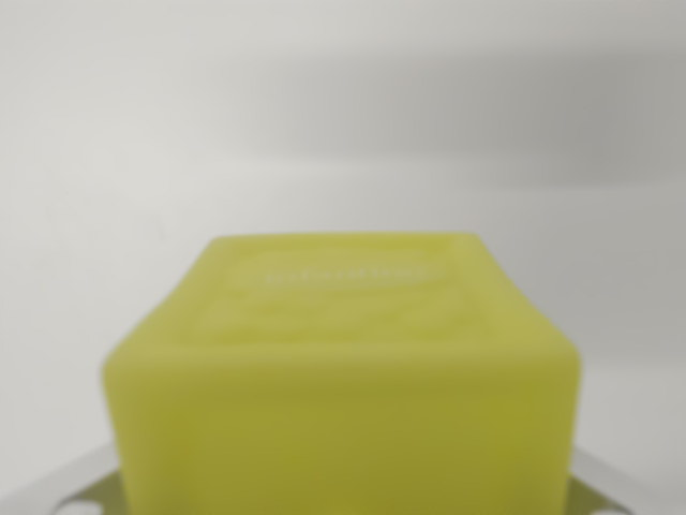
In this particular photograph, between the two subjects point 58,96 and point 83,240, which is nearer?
point 58,96

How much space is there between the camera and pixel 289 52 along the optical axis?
27.7cm

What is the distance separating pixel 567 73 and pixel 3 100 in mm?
294

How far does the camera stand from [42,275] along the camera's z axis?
31.5cm

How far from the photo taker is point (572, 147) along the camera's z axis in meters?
0.293

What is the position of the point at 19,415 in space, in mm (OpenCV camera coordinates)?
(-208, 98, 344)

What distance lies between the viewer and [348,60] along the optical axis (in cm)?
27.8

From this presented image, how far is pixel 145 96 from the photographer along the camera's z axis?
284 millimetres

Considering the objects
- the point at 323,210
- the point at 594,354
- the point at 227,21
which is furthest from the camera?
the point at 594,354

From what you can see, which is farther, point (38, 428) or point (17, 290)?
point (38, 428)

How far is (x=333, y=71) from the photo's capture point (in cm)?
28.0

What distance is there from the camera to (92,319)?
0.323 m

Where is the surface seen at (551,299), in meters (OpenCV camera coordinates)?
(0.118, 0.024, 0.322)

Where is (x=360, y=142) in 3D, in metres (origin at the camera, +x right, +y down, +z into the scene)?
(0.005, -0.063, 0.291)

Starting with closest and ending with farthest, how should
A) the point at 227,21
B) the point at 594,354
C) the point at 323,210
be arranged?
the point at 227,21, the point at 323,210, the point at 594,354

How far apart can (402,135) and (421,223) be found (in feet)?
0.165

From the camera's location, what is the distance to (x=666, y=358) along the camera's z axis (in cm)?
33.4

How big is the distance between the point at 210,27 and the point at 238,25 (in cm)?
1.4

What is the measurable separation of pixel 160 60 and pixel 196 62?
0.061ft

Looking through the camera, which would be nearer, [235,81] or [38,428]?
[235,81]

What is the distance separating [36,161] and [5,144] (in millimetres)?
18

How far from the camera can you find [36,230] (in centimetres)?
30.7

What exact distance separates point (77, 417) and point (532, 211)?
303mm
